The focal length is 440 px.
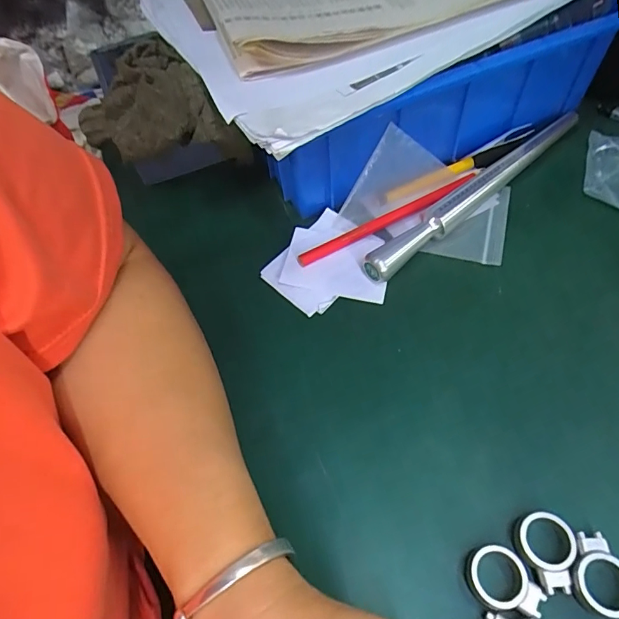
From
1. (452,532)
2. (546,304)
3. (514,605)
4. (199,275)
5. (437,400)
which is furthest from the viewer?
(199,275)

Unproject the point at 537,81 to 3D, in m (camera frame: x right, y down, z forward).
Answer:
(0.171, -0.171, 0.330)

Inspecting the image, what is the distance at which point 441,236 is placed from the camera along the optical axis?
1.039 feet

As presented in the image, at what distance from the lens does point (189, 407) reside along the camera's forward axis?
0.673ft

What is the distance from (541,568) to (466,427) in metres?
0.072

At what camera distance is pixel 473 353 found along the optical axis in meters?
0.272

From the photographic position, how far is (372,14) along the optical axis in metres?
0.301

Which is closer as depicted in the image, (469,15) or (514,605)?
(514,605)

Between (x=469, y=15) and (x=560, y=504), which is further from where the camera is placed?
(x=469, y=15)

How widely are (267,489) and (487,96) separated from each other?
1.009ft

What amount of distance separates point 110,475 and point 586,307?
29.1cm

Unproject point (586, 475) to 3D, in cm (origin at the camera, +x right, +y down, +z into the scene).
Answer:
(14.7, 8.8, 23.4)

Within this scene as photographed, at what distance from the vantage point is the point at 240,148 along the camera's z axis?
0.350 meters

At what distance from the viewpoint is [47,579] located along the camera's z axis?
0.154 metres

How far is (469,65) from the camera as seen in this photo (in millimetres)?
292

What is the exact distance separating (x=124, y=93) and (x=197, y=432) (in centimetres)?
25.2

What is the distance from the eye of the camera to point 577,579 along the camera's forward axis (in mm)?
203

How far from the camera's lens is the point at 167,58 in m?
0.332

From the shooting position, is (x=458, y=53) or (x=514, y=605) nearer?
(x=514, y=605)

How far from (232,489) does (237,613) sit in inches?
1.77

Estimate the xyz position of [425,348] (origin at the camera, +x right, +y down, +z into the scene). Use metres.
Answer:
(0.074, 0.025, 0.280)

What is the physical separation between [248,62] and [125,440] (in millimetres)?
243

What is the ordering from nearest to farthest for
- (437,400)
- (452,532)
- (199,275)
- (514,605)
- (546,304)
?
(514,605)
(452,532)
(437,400)
(546,304)
(199,275)
